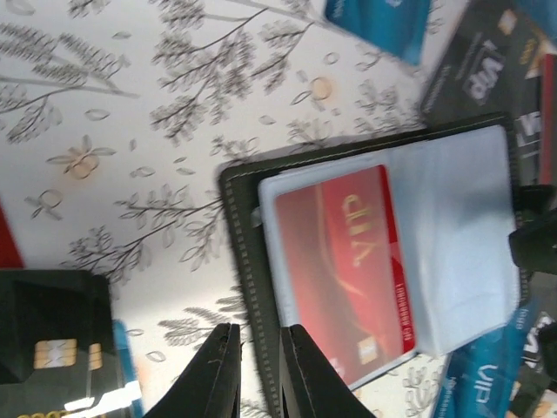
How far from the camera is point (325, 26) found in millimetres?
154

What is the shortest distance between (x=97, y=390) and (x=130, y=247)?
48 mm

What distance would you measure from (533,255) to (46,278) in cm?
17.9

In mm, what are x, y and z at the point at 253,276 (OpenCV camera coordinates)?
(-10, 25, 143)

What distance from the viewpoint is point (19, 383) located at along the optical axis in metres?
0.110

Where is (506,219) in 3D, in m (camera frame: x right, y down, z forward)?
(0.113, 0.005, 0.194)

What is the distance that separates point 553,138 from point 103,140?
9.26 inches

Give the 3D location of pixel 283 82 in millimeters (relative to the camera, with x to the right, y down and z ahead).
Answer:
(2, -50, 147)

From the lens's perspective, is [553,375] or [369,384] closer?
[553,375]

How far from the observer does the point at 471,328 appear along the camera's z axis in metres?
0.185

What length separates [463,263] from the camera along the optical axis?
0.589 feet

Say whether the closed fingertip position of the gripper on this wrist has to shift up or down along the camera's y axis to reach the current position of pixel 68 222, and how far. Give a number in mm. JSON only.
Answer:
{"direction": "up", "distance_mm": 30}

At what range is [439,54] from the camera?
182 millimetres

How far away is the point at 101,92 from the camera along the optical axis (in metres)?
0.119

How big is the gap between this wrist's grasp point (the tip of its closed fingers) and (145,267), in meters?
0.055

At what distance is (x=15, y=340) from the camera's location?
0.357 ft

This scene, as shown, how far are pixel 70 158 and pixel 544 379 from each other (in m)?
0.277

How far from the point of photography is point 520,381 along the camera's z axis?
220mm

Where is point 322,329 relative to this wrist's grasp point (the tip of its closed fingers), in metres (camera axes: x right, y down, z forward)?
(0.021, 0.014, 0.056)

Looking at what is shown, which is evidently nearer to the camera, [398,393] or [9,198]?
[9,198]

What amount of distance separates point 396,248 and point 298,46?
0.093m

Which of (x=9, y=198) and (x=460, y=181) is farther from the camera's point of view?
(x=460, y=181)

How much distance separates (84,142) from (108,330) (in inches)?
2.45

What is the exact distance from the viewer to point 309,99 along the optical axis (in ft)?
0.502

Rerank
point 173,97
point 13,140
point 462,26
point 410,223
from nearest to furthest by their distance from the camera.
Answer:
point 13,140
point 173,97
point 410,223
point 462,26

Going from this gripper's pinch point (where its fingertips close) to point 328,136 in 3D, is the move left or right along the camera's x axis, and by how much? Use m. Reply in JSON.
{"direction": "right", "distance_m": 0.025}

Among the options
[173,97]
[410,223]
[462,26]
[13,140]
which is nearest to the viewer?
[13,140]
